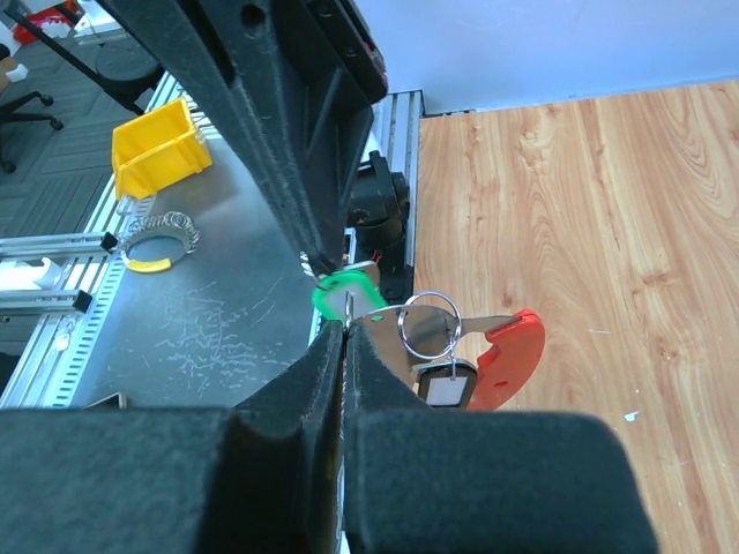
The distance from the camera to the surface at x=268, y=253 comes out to 26 inches.
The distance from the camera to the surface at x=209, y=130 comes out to 34 inches.
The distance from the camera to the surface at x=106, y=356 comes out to 25 inches.
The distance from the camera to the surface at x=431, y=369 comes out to 6 inches.
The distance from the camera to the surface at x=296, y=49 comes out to 6 inches.
